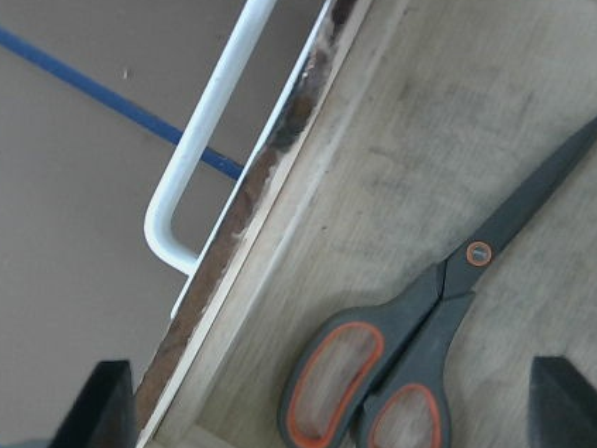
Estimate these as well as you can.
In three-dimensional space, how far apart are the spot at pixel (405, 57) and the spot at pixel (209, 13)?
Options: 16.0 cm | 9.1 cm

16.0 cm

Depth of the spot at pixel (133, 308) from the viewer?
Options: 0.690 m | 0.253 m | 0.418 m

0.418 m

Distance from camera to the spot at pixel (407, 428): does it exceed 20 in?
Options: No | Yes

No

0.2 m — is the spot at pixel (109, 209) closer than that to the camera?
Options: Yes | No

No

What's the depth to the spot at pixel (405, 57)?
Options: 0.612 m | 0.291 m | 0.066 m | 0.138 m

0.291 m

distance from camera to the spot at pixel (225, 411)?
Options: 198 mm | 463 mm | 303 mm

303 mm

